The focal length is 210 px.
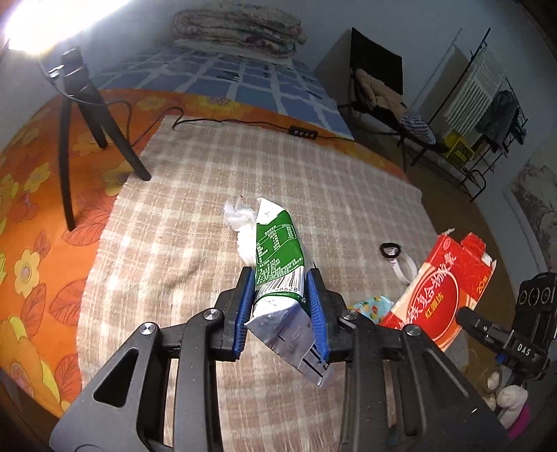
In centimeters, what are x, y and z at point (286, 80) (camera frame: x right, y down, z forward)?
(3.0, -60.3, 79.1)

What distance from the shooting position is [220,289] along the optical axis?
204mm

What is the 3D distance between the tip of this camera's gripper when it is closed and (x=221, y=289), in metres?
0.101

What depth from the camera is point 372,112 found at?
0.900 meters

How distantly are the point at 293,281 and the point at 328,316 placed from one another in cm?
3.2

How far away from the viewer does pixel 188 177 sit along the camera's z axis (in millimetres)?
270

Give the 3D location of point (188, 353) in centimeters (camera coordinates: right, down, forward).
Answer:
(-2.9, 4.3, 5.5)

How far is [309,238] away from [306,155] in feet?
0.610

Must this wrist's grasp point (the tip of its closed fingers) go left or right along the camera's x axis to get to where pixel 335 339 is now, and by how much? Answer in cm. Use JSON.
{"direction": "right", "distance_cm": 2.1}

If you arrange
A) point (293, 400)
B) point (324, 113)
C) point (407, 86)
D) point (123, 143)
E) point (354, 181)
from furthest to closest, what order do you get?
point (407, 86) > point (324, 113) > point (354, 181) > point (123, 143) > point (293, 400)

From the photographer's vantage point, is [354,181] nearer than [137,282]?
No

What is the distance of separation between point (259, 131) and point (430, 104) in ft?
7.288

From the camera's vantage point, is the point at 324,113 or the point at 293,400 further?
the point at 324,113

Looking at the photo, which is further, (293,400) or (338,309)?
(293,400)

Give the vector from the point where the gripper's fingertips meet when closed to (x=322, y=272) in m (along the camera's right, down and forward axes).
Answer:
(0.054, 0.031, 0.130)

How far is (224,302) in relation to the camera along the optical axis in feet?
0.291

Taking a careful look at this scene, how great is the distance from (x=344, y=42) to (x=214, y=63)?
3.813 ft

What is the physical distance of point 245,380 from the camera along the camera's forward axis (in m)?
0.159

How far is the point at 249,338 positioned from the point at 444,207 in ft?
6.067

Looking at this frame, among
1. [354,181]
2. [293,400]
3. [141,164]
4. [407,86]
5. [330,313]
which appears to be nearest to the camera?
[330,313]

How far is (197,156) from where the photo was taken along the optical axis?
29.7cm

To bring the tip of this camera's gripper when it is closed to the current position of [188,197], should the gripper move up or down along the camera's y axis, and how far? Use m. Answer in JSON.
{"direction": "up", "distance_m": 0.063}

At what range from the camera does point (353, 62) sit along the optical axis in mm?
1117

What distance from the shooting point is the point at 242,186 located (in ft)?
0.968

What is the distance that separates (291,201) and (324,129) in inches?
12.77

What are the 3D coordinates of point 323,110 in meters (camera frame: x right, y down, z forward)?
(0.156, -0.389, 0.682)

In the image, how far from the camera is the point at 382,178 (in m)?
0.471
